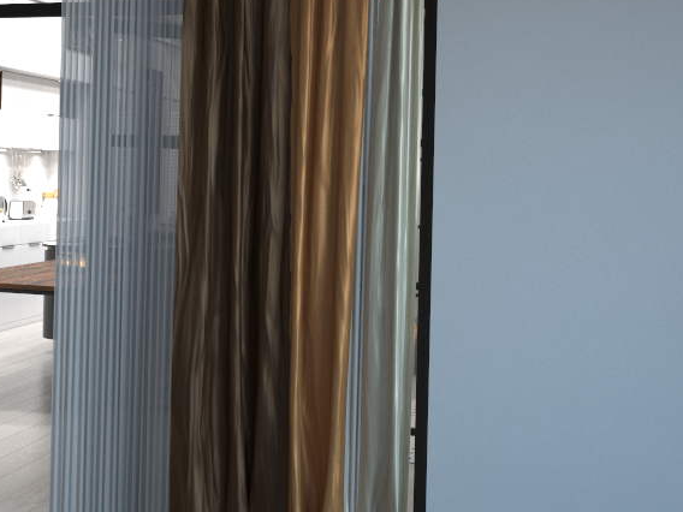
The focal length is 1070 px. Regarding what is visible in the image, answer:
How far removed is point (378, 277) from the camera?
3.60 meters

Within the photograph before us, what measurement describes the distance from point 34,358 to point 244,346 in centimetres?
497

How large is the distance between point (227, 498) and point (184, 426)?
0.28m

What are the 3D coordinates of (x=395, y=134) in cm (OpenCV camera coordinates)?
(18, -41, 357)

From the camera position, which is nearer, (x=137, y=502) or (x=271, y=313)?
(x=271, y=313)

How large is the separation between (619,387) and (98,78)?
6.83 feet

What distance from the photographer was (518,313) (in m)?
3.59

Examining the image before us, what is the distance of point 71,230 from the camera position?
3.88m

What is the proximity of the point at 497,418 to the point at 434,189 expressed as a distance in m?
0.79

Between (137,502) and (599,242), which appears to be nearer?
(599,242)

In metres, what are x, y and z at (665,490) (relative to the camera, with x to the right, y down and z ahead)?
(1.02, 0.74, 3.54)

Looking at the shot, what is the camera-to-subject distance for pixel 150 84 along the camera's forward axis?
3756mm

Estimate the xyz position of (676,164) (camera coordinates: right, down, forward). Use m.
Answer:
(1.06, -0.29, 3.46)

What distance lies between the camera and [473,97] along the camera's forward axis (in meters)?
3.58

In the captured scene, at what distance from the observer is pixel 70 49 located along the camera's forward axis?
3.85m

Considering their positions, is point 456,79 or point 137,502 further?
point 137,502

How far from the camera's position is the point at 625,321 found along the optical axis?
353 centimetres

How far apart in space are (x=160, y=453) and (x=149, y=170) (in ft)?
3.32

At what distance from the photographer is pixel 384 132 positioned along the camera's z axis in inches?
140

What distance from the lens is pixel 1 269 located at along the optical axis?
23.2ft

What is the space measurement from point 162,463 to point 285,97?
1371 millimetres
